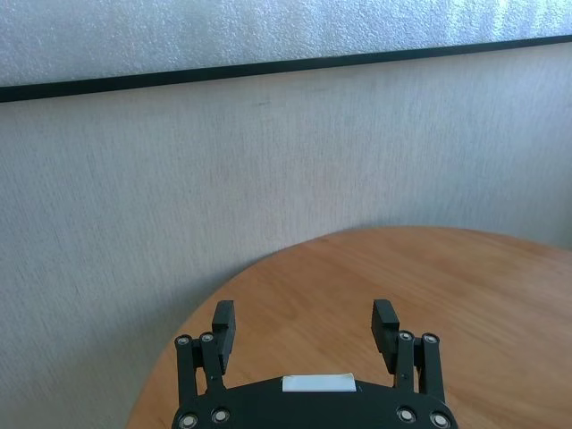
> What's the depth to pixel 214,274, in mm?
Around 468 mm
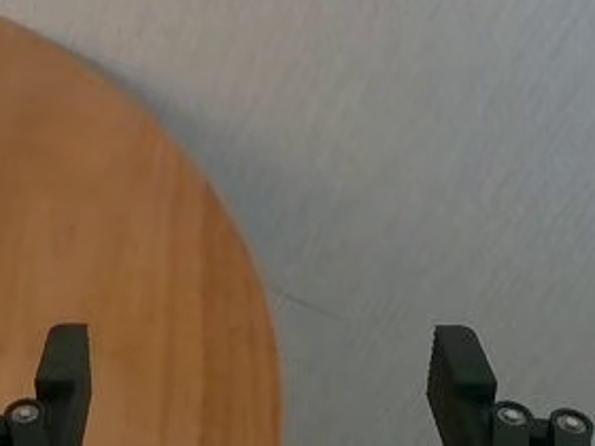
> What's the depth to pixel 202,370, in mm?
Around 365 mm
